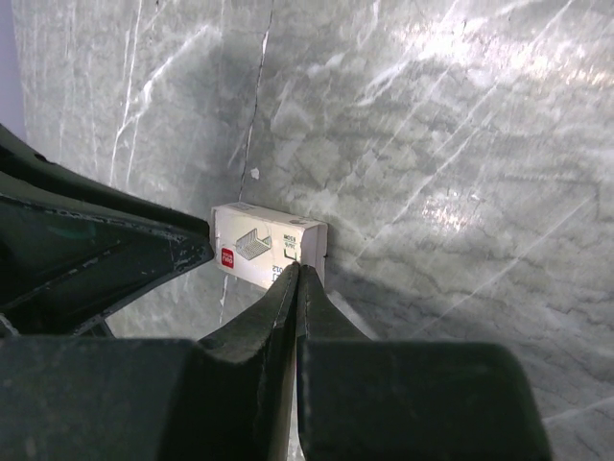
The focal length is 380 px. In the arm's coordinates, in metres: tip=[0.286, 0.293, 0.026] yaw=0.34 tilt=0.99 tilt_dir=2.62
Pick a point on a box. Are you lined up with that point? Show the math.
Box: at (259, 240)
Spot straight below the gripper: (323, 268)
Gap right in the picture ~ -0.020 m
Gap up in the picture ~ 0.011 m
Picture right, in the arm's axes = (cos(yaw), sin(yaw)) = (cos(0.34), sin(0.34)) = (0.943, 0.333)
Picture up, in the arm's axes = (-sin(yaw), cos(yaw)) = (-0.333, 0.943)
Move = gap right * picture right + gap up * picture up = -0.020 * (0.943, 0.333) + 0.011 * (-0.333, 0.943) = (-0.023, 0.004) m
Target = tip + move = (0.286, 0.293) + (-0.023, 0.004) = (0.263, 0.297) m
Length of the move = sqrt((-0.023)**2 + 0.004**2) = 0.023 m
Lined up (within 0.02 m)? 0.023 >= 0.02, so no
